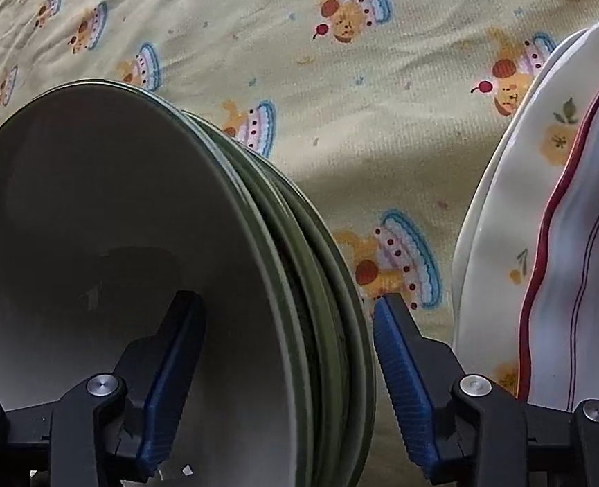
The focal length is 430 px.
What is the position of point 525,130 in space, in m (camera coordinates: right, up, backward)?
(0.059, 0.028, -0.097)

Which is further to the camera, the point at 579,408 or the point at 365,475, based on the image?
the point at 365,475

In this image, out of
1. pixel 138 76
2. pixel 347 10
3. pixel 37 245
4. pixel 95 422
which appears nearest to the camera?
pixel 95 422

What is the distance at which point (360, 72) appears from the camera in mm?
159

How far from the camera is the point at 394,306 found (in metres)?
0.107

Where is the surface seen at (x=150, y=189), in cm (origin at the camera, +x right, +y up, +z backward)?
(-3.8, 1.3, -10.3)

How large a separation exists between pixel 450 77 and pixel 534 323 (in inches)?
3.90

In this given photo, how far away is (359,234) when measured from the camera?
15.4 cm

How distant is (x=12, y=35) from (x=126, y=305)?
0.331 m

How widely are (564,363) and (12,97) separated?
0.376 metres

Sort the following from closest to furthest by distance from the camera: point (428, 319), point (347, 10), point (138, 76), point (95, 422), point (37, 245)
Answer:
point (95, 422) < point (37, 245) < point (428, 319) < point (347, 10) < point (138, 76)

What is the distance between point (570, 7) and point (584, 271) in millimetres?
114

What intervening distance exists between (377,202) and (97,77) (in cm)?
18.6

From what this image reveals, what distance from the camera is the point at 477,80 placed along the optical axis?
13.9cm

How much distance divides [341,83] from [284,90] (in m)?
0.025

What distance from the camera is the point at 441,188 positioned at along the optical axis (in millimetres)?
142

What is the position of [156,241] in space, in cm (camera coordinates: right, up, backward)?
(-4.0, 0.0, -11.7)

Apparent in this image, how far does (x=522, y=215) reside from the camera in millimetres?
95

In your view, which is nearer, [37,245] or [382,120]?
[37,245]

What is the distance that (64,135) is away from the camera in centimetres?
9.3

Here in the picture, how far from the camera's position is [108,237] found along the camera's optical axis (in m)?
0.119

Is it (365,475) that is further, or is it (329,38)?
(329,38)

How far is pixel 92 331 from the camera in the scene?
0.430 ft
